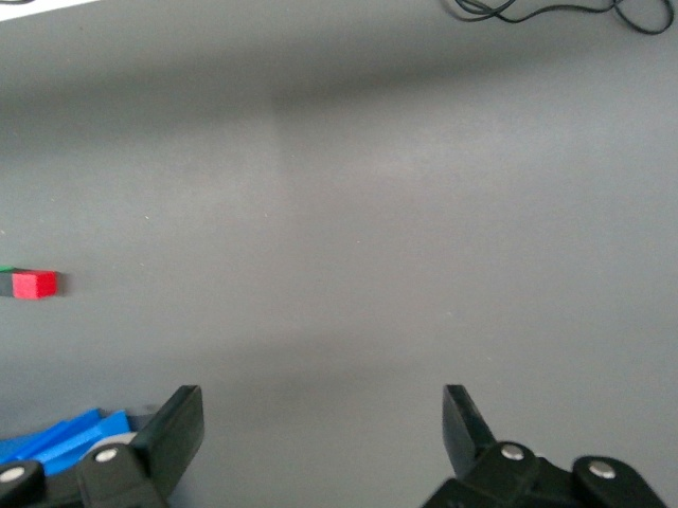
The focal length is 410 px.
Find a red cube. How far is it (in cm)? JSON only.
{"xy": [34, 285], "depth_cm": 59.5}
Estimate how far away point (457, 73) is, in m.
0.551
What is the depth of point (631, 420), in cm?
57.8
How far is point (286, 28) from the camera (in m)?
0.562
